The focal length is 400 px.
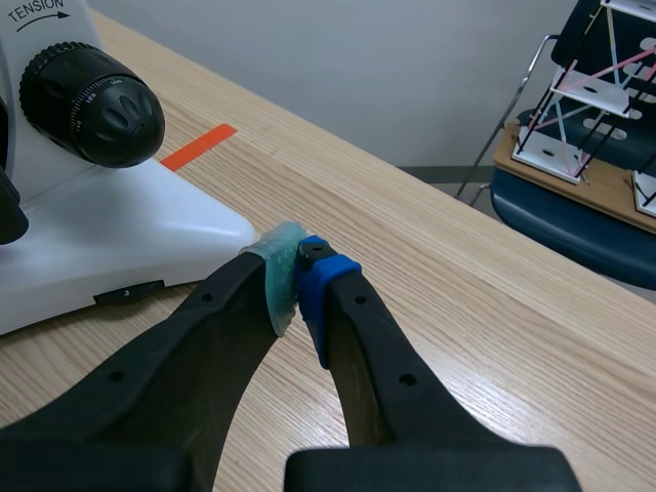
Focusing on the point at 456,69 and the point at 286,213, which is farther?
the point at 456,69

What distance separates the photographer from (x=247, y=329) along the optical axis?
10.2cm

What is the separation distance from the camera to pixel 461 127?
1292 mm

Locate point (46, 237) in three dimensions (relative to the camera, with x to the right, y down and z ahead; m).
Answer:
(-0.171, -0.004, 0.235)

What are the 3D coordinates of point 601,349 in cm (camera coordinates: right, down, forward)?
(21.0, 8.3, 31.2)

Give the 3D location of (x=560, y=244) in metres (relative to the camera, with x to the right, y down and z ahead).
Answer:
(0.535, 0.001, 0.944)

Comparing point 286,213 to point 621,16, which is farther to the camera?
point 621,16

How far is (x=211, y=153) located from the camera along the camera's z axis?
1.296ft

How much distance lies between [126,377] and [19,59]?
20.6 centimetres

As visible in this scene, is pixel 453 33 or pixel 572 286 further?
pixel 453 33

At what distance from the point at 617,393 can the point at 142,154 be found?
0.35 meters

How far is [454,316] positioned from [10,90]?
31.1 centimetres

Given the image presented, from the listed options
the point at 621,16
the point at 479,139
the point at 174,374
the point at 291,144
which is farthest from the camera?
the point at 479,139

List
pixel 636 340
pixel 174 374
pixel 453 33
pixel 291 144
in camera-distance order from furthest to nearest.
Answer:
pixel 453 33
pixel 291 144
pixel 636 340
pixel 174 374

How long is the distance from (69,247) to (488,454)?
263 mm

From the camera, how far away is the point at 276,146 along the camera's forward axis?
0.42 metres

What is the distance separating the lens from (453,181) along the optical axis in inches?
57.04

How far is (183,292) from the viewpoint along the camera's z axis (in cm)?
29.4

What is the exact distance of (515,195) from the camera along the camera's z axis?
1.00 meters

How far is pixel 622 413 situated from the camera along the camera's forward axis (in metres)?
0.28

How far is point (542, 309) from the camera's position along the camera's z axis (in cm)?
33.0

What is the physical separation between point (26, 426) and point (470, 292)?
31.7 centimetres

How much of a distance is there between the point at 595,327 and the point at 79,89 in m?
0.39
